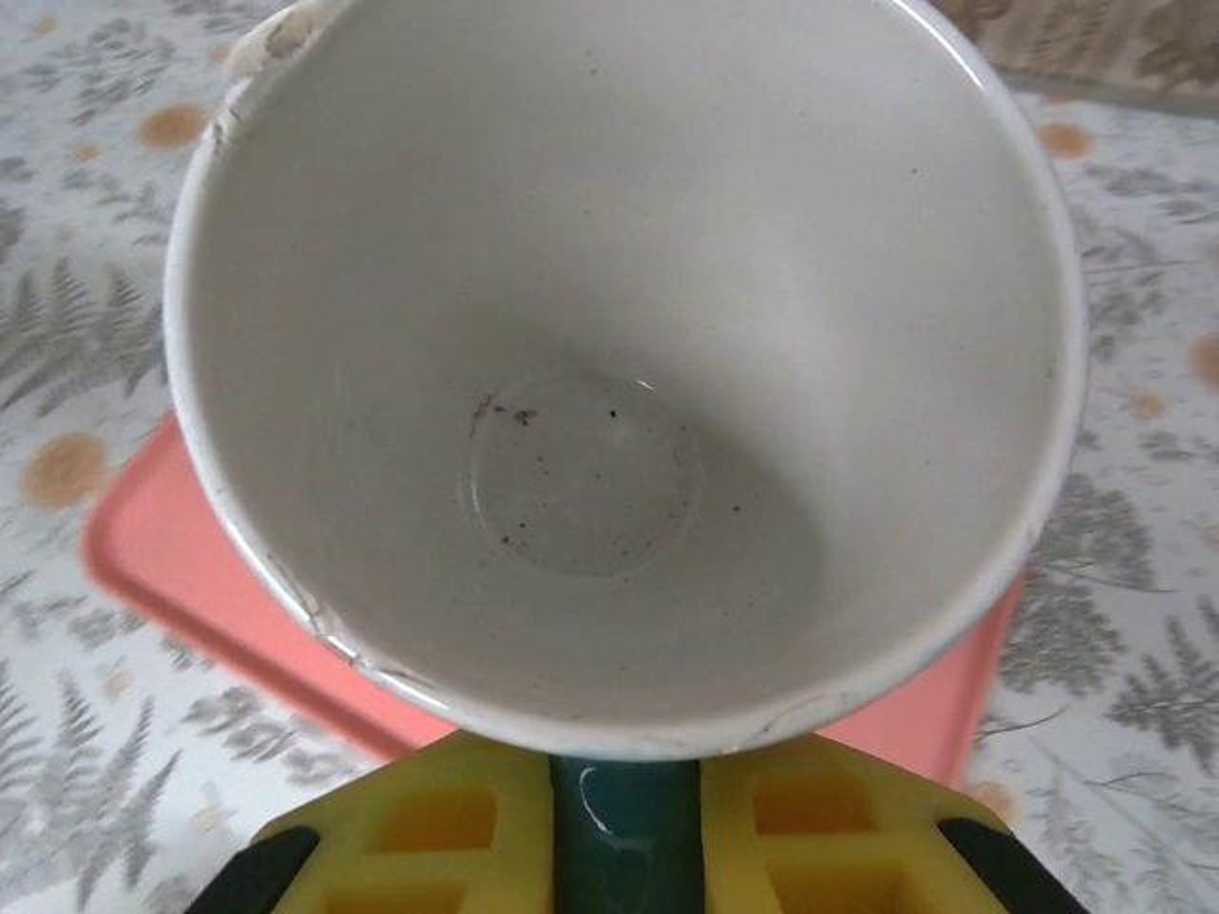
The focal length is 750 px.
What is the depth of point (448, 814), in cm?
7.2
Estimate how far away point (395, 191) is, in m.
0.090
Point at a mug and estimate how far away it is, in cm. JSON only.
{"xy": [591, 381], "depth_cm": 13.6}
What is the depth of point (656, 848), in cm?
7.0
